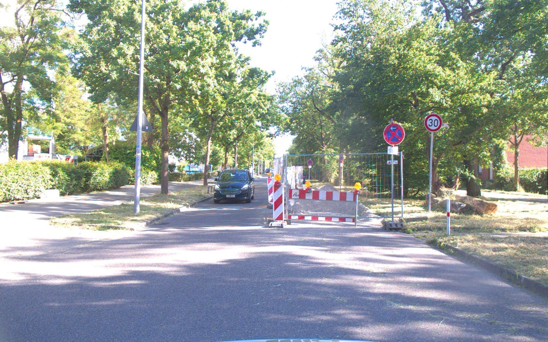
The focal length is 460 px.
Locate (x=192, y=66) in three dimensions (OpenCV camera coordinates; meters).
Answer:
(-3.69, -4.16, 19.77)

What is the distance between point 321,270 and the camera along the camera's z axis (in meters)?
7.18

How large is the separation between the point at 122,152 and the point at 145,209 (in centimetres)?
2055

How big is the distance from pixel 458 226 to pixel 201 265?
795 cm

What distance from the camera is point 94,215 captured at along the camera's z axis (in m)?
14.6

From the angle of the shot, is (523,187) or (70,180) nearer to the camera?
(70,180)

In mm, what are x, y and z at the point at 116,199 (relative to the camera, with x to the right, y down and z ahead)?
(-7593, 1423, 21662)

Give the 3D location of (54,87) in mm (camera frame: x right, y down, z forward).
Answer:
(-12424, -4269, 25528)

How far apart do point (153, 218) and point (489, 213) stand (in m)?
10.9

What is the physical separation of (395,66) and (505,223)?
11609 millimetres

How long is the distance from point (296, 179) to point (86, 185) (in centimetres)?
2079

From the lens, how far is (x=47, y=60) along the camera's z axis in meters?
23.9

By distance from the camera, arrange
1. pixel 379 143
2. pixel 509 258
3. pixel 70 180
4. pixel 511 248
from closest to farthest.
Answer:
pixel 509 258
pixel 511 248
pixel 70 180
pixel 379 143

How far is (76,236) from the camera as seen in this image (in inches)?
439

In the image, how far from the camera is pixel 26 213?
1480 cm

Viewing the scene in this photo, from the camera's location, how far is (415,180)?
2481 cm

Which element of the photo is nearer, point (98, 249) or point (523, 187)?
point (98, 249)

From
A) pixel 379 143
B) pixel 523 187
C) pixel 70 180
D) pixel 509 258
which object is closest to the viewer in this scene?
pixel 509 258

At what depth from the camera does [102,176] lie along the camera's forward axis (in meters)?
26.4

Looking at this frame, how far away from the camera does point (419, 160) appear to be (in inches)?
1116

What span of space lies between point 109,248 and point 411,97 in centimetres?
1747

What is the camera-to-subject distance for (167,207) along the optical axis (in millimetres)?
17993
